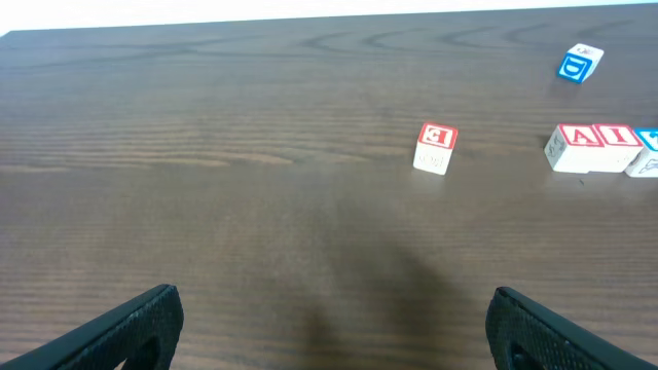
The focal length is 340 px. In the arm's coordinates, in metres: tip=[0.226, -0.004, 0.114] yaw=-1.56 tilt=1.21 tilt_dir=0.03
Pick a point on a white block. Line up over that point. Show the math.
White block: at (437, 139)
Spot straight below the gripper: below the picture
Error right in the picture ≈ 0.086 m
Error up in the picture ≈ 0.185 m
Picture right, in the arm's axes = (cos(yaw), sin(yaw)) = (cos(-1.56), sin(-1.56)) = (0.011, -1.000)
Picture up, in the arm's axes = (-sin(yaw), cos(yaw)) = (1.000, 0.011)
Move = error right * picture right + error up * picture up = 0.086 * (0.011, -1.000) + 0.185 * (1.000, 0.011) = (0.186, -0.084) m
Goal = tip + move = (0.226, -0.004) + (0.186, -0.084) = (0.412, -0.088) m
Length of the move = sqrt(0.186^2 + (-0.084)^2) = 0.204 m
Already lined up (within 0.02 m)? 0.204 >= 0.02, so no
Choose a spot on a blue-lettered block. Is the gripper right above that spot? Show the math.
Blue-lettered block: at (583, 56)
Spot straight below the gripper: below the picture
Error right in the picture ≈ 0.280 m
Error up in the picture ≈ 0.326 m
Picture right, in the arm's axes = (cos(yaw), sin(yaw)) = (cos(-1.56), sin(-1.56)) = (0.011, -1.000)
Picture up, in the arm's axes = (-sin(yaw), cos(yaw)) = (1.000, 0.011)
Move = error right * picture right + error up * picture up = 0.280 * (0.011, -1.000) + 0.326 * (1.000, 0.011) = (0.329, -0.276) m
Goal = tip + move = (0.226, -0.004) + (0.329, -0.276) = (0.555, -0.280) m
Length of the move = sqrt(0.329^2 + (-0.276)^2) = 0.429 m
Lined up (within 0.02 m)? 0.429 >= 0.02, so no
